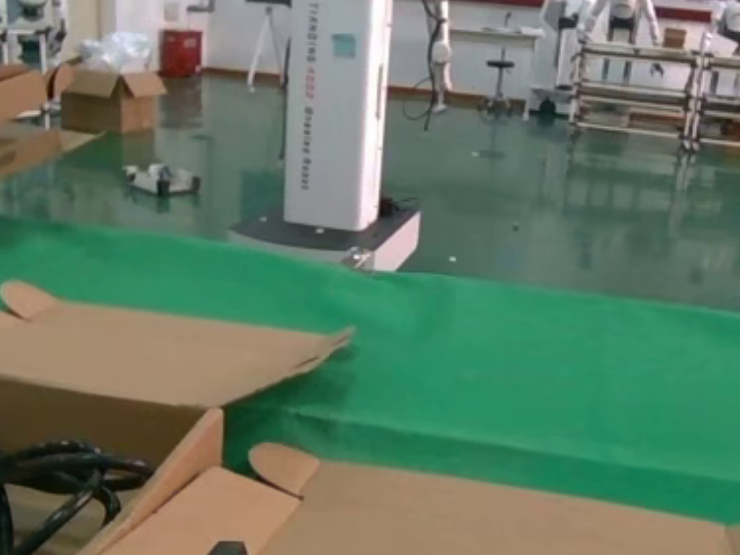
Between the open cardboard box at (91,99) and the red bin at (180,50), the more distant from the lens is the red bin.
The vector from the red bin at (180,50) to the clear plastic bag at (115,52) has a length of 136 centimeters.
